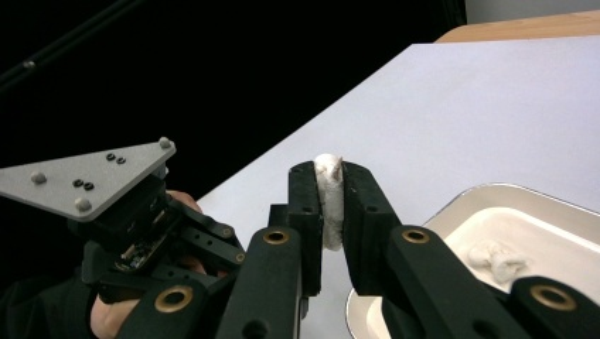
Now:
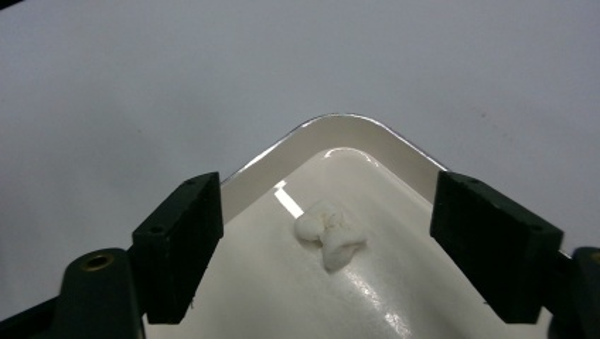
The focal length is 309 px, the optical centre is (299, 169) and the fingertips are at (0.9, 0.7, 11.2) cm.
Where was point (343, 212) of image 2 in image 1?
[503, 246]
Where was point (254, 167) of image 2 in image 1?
[431, 224]
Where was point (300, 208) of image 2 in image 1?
[469, 247]
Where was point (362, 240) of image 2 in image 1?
[522, 261]
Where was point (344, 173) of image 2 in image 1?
[500, 223]
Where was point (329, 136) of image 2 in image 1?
[482, 200]
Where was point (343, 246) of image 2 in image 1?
[506, 263]
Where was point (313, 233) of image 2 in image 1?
[482, 258]
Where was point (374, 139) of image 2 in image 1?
[519, 198]
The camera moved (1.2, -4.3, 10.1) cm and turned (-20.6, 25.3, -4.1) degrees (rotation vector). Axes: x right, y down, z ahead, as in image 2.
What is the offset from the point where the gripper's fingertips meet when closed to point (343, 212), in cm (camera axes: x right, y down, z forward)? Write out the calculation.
Match in image 1: (503, 246)
Lens distortion: small
With the camera's turn undone = (503, 246) rotated by (20.6, -25.3, 4.1) degrees = (339, 136)
Parallax in y = 136 - 212 = -76 px
Pixels from centre = 136 - 169 = -33 px
Depth = (focal length · move down - pixels from centre · move ahead) / parallax = (309 · (-4.3) - (-33) · 10.1) / (-76) = (-1328.7 - (-333.3)) / (-76) = -995.4 / (-76) = 13.1 cm
Right of the camera = (x - centre x) · depth / focal length = (343 - 299) · 13.1 / 309 = 1.9 cm
Down from the camera = (y - centre y) · depth / focal length = (212 - 169) · 13.1 / 309 = 1.8 cm
Offset = (right, down, depth) - fingertips = (1.9, 1.8, 13.1) - (0.9, 0.7, 11.2) = (1.0, 1.1, 1.9) cm
Between the fingers? maybe
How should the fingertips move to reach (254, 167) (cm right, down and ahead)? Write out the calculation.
Match in image 1: (431, 224)
Lens distortion: small
With the camera's turn undone = (431, 224) rotated by (20.6, -25.3, 4.1) degrees = (286, 114)
Parallax in y = 114 - 167 = -53 px
Pixels from centre = 114 - 169 = -55 px
Depth = (focal length · move down - pixels from centre · move ahead) / parallax = (309 · (-4.3) - (-55) · 10.1) / (-53) = (-1328.7 - (-555.5)) / (-53) = -773.2 / (-53) = 14.6 cm
Right of the camera = (x - centre x) · depth / focal length = (254 - 299) · 14.6 / 309 = -2.1 cm
Down from the camera = (y - centre y) · depth / focal length = (167 - 169) · 14.6 / 309 = -0.1 cm
Offset = (right, down, depth) - fingertips = (-2.1, -0.1, 14.6) - (0.9, 0.7, 11.2) = (-3.0, -0.8, 3.4) cm
Between the fingers? no
